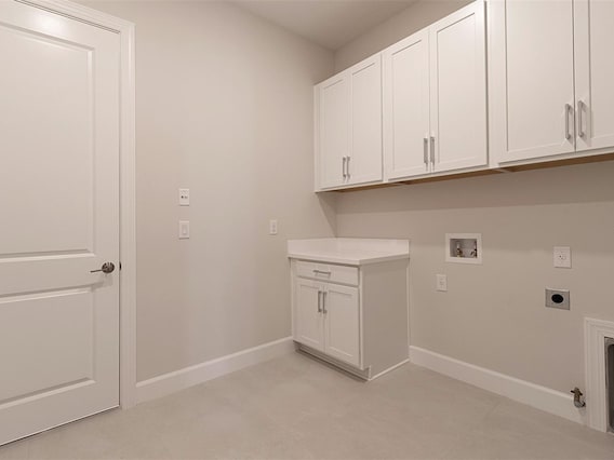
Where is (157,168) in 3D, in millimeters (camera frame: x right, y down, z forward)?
(-1014, -415, 2217)

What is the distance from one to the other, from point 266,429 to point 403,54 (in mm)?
2607

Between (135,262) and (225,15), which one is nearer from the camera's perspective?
(135,262)

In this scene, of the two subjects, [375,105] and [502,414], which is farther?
[375,105]

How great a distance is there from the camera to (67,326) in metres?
1.91

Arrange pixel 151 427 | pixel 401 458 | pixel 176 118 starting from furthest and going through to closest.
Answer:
pixel 176 118
pixel 151 427
pixel 401 458

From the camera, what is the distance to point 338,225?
10.9 ft

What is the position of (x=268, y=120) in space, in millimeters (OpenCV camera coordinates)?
(-330, -947, 2812)

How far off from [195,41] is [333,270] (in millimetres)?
1980

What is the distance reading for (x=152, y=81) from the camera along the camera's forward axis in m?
2.20

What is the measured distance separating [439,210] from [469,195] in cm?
25

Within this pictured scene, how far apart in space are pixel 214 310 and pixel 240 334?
316mm

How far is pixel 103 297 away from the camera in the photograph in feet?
6.64

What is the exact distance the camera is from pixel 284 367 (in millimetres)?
2617

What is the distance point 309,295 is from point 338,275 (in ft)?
1.35

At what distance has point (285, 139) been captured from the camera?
2928mm

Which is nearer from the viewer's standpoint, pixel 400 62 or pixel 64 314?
pixel 64 314

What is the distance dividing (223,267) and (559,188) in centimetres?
229

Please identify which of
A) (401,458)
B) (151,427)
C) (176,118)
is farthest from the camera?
(176,118)

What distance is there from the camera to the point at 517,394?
2.06m

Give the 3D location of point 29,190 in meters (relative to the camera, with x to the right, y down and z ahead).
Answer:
(-1.51, -0.22, 1.79)

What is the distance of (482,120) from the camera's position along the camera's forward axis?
6.31 ft

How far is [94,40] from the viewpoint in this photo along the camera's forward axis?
1.97 meters
